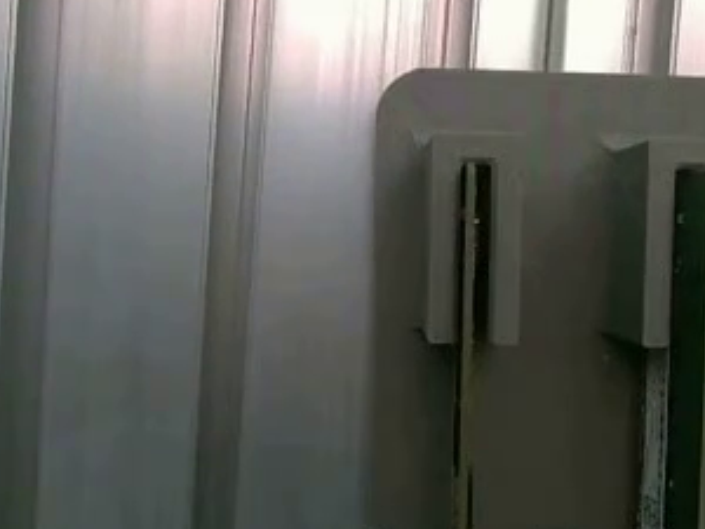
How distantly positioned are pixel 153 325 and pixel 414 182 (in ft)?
0.192

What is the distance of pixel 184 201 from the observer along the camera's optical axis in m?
0.184

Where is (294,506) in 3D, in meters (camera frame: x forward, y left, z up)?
(0.184, 0.011, -0.048)

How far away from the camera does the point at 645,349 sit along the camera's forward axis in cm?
17.1

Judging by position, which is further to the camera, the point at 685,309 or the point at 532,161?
the point at 532,161

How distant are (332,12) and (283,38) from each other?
11mm

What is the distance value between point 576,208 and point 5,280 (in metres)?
0.112

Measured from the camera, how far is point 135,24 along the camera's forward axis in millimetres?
183

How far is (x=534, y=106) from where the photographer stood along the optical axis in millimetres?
176

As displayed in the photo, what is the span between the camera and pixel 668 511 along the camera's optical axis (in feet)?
0.521

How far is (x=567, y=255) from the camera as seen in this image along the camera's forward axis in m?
0.175

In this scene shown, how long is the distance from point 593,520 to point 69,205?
119 millimetres

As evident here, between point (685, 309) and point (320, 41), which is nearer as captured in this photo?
point (685, 309)

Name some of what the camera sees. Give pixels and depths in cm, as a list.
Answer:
- ram stick (466, 405): 15.1 cm

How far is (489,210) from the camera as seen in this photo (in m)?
0.154

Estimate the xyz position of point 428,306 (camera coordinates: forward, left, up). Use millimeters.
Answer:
(157, -13, -7)

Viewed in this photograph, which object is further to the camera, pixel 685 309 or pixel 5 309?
pixel 5 309

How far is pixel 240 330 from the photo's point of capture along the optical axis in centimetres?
18.5
